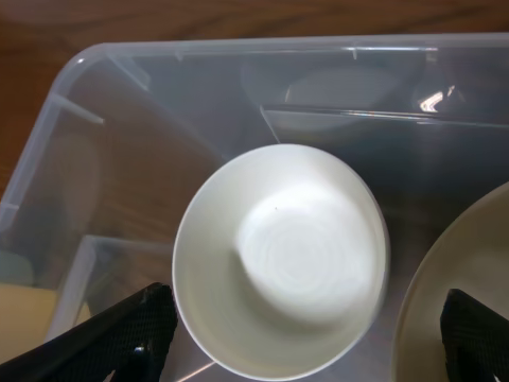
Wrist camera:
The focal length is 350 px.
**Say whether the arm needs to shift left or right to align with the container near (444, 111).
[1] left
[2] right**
2

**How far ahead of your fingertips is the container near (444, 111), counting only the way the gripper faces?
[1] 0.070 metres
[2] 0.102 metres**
1

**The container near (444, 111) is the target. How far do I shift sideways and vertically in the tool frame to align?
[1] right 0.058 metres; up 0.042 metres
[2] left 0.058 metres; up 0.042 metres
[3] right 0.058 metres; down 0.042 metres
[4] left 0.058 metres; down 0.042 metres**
1

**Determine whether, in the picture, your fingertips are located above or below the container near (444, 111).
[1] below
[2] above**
1

